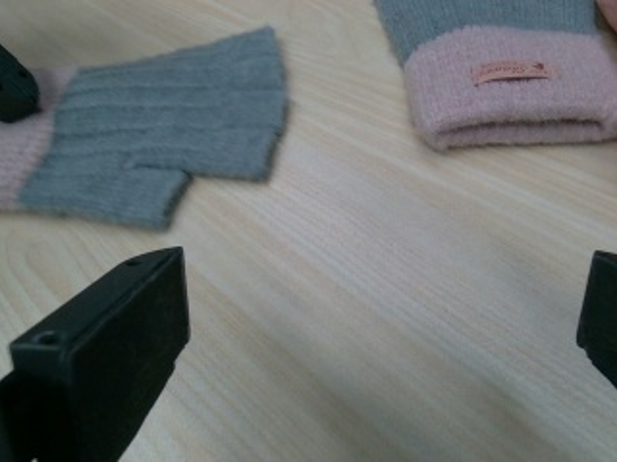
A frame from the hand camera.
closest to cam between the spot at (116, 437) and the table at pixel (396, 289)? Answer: spot at (116, 437)
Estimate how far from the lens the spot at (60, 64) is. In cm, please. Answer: 24.3
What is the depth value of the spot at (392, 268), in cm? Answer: 14.4
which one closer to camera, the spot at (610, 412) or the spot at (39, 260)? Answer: spot at (610, 412)
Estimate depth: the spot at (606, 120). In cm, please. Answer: 14.8
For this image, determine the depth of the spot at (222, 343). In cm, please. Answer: 14.1
